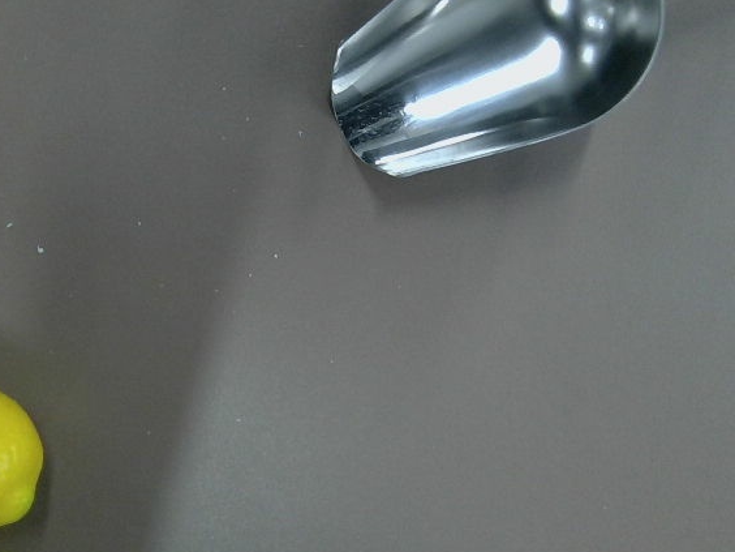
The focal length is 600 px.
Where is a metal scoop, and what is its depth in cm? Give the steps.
Pixel: (499, 56)
Endpoints: (331, 87), (664, 3)
Span in the image = √((664 - 331)² + (87 - 3)²) = 343 px
Real span ≈ 15.2 cm
Depth = focal length × real span / span in the image = 600 × 15.2 / 343 = 26.6 cm
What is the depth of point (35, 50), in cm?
30.1
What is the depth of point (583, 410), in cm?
31.6
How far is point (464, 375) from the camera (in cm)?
31.4
